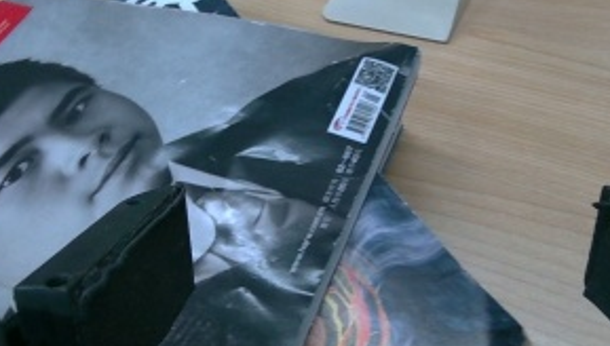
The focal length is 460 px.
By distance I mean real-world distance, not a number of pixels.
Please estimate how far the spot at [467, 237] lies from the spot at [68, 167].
0.162 metres
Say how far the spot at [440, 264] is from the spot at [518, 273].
0.065 metres
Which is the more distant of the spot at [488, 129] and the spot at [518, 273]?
the spot at [488, 129]
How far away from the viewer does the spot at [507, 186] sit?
0.198 metres
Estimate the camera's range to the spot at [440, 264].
0.133 metres
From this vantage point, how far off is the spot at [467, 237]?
0.190 metres
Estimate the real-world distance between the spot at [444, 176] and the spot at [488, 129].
0.034 metres
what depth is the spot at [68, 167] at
0.184 metres
